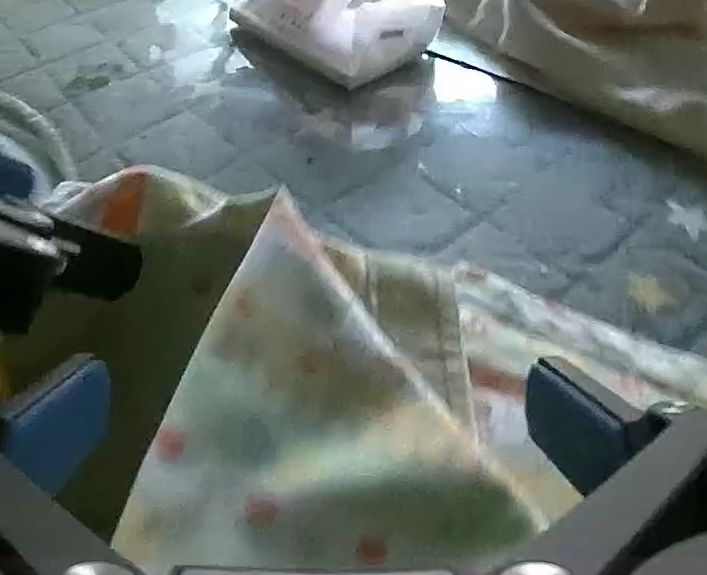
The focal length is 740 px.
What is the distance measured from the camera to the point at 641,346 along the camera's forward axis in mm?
279

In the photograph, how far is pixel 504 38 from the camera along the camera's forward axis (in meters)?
0.425

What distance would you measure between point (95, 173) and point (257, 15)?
15.6cm

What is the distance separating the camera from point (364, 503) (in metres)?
0.199

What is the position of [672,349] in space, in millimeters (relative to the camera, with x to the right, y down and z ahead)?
(127, 28, 278)

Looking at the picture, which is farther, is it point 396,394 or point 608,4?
point 608,4

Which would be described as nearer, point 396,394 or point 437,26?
point 396,394

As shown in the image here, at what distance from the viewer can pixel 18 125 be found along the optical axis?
385 millimetres

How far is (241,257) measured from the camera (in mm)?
217

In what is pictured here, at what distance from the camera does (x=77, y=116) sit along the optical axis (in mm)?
392

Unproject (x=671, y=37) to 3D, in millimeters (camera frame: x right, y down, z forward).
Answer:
(197, -147, 408)

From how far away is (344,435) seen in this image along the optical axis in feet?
0.676

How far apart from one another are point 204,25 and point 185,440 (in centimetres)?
36.4

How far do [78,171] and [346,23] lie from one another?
164 mm

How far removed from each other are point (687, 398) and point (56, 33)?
448 mm

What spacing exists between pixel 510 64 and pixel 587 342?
217mm

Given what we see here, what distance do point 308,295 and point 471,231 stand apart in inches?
5.19

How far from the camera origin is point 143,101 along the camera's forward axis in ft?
1.318

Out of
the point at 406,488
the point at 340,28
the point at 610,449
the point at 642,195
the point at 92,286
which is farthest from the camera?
the point at 340,28

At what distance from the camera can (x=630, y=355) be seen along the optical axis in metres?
0.276

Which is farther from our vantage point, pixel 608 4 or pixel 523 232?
pixel 608 4

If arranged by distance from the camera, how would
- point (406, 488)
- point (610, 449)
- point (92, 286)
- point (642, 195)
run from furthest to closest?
point (642, 195)
point (406, 488)
point (92, 286)
point (610, 449)

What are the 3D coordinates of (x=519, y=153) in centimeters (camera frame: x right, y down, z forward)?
(8.5, -6.7, 37.1)
